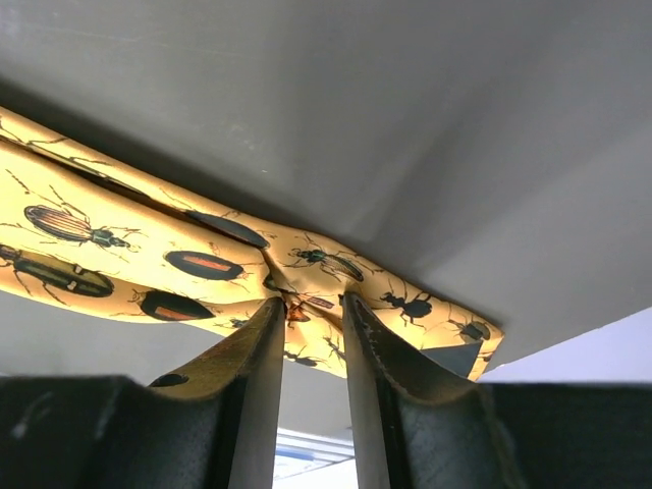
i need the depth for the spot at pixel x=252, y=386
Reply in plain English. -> Around 0.073 m.
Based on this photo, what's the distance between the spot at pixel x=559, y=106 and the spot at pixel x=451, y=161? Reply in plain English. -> About 0.026 m.
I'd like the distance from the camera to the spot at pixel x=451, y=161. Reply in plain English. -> Roughly 0.100 m from the viewpoint.
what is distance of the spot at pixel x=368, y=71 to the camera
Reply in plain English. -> Estimated at 0.081 m.
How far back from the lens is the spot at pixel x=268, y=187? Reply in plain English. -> Its depth is about 0.106 m.
